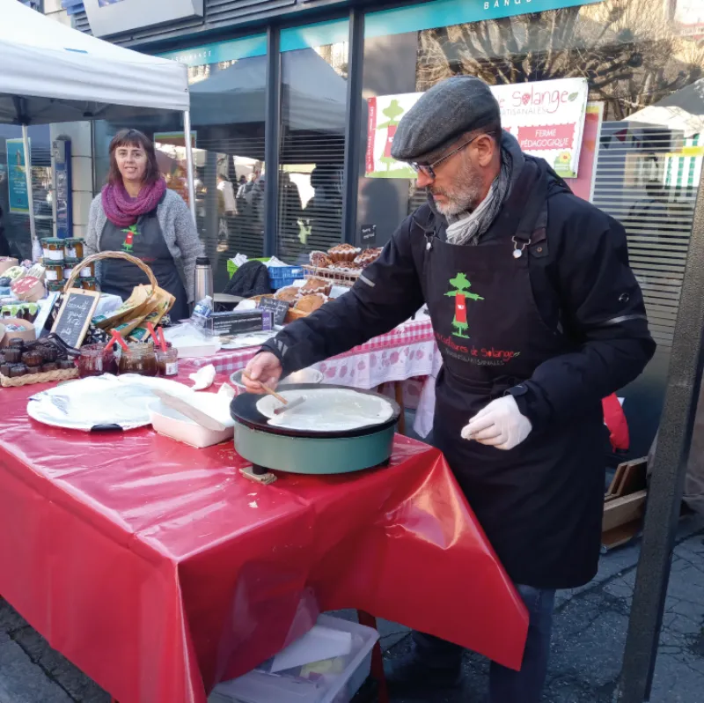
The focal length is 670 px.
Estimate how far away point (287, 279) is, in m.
4.617
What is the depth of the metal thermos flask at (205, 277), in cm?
352.5
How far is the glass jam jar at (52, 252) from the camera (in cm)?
327.1
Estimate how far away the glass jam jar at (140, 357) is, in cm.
244.5
